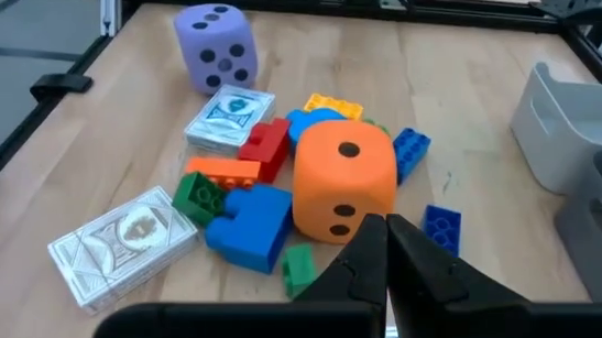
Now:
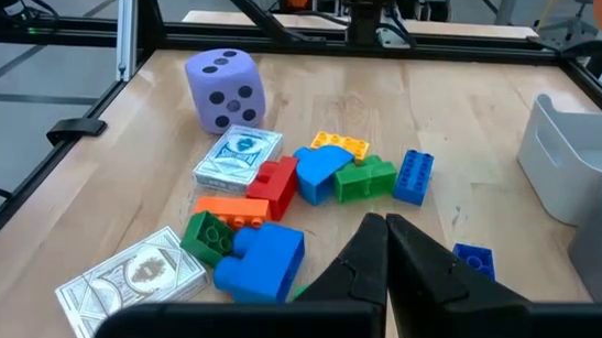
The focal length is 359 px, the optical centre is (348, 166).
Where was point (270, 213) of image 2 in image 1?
[261, 174]
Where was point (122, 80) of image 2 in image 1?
[108, 35]
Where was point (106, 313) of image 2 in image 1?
[99, 270]
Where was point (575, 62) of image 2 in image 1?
[576, 30]
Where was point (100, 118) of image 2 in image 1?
[86, 74]
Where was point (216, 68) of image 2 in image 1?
[206, 25]
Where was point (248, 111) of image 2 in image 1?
[240, 71]
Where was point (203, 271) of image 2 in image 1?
[194, 230]
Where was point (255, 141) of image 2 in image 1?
[248, 102]
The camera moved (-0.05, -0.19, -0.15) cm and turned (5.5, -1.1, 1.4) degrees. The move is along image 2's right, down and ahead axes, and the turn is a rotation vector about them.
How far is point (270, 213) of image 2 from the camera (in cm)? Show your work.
Same point in image 1: (261, 174)
Lens distortion: small
Without the rotation = (261, 174) rotated by (-5.5, 1.1, -1.4) degrees = (268, 211)
Shift in x = 268 - 270 = -2 px, too small to triangulate
Depth by eye: about 33.4 cm
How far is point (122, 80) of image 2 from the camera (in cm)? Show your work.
Same point in image 1: (108, 35)
Lens distortion: small
Without the rotation = (108, 35) rotated by (-5.5, 1.1, -1.4) degrees = (122, 80)
Shift in x = 122 - 122 = 0 px, too small to triangulate
Depth by eye: about 52.4 cm
